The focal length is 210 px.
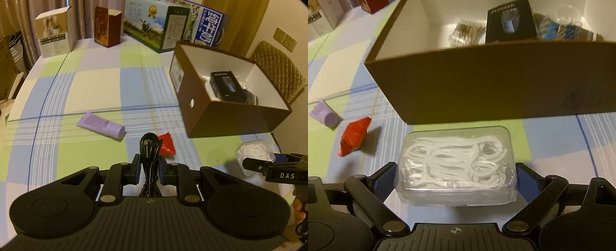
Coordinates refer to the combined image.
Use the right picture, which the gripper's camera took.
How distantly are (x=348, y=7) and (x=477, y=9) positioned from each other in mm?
1434

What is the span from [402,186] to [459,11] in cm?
37.2

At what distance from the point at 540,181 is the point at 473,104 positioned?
158 millimetres

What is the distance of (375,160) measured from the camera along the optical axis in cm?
27.4

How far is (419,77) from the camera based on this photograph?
0.211 metres

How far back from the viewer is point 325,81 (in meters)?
0.408

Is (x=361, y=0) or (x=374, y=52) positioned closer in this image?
(x=374, y=52)

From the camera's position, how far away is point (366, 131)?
0.274 meters

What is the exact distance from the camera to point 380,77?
21.3cm

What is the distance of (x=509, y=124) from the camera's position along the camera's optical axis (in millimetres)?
267

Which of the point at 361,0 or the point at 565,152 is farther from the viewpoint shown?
the point at 361,0

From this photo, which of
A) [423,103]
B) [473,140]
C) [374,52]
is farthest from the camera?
[423,103]

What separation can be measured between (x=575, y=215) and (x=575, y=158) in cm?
19.0

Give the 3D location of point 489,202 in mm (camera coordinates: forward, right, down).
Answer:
(124, 17, 48)

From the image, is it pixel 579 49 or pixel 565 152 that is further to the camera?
pixel 565 152

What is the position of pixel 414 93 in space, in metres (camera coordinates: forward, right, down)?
(0.236, -0.055, -0.036)

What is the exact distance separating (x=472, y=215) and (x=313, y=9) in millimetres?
720

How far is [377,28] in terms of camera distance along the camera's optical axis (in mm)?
481

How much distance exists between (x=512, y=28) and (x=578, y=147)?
0.191m

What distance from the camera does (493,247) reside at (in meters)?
0.051

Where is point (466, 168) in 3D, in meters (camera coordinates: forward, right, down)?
(0.130, 0.003, 0.027)

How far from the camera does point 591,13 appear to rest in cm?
31.7

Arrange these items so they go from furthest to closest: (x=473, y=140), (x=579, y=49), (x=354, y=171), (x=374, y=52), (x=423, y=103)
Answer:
(x=354, y=171) > (x=423, y=103) > (x=374, y=52) > (x=579, y=49) > (x=473, y=140)
